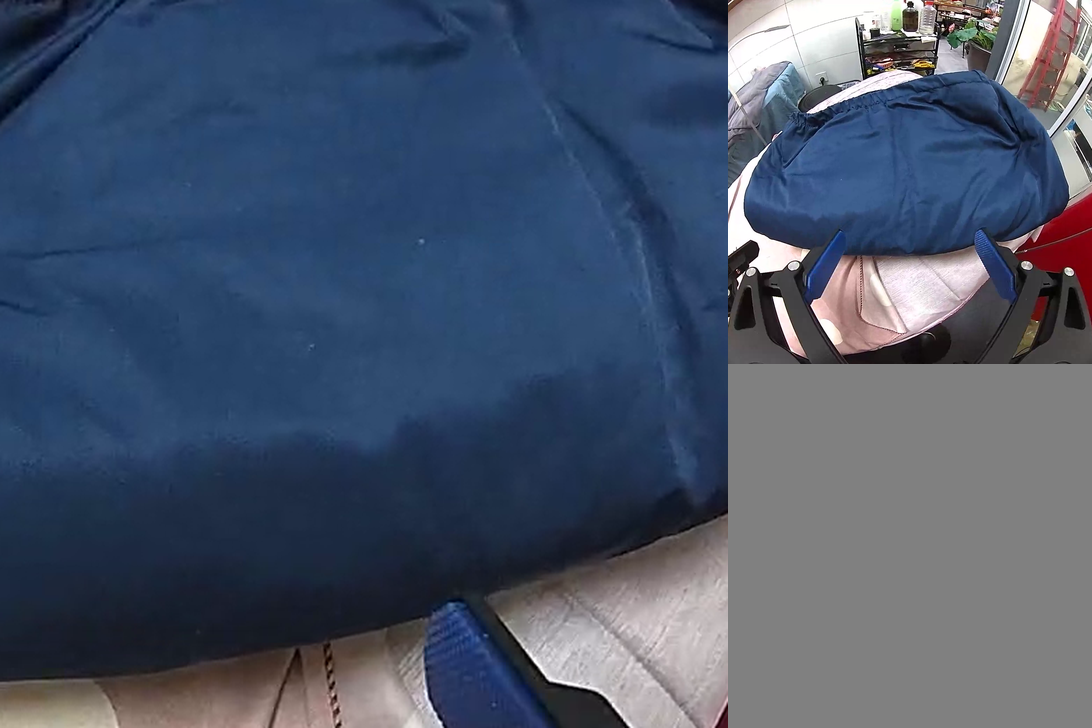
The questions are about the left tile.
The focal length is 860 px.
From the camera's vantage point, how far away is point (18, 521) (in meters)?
0.166

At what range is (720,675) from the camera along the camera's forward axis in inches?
13.91

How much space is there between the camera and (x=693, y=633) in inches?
13.94

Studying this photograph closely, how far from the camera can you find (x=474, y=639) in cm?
10.4

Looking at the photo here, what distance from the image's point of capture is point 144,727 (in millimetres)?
304

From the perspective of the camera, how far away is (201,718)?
1.025ft
